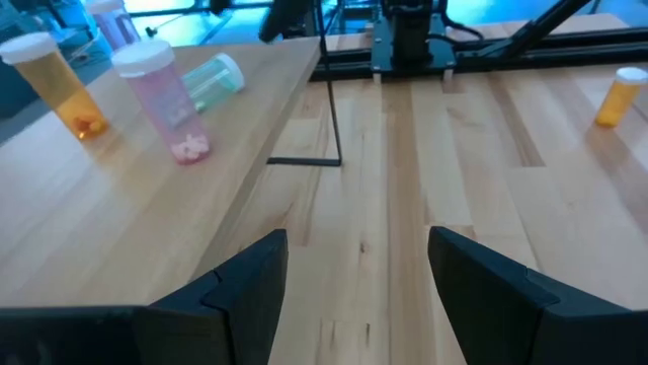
breadth of the pink bottle located at (143,61) (centimetres): 2.3
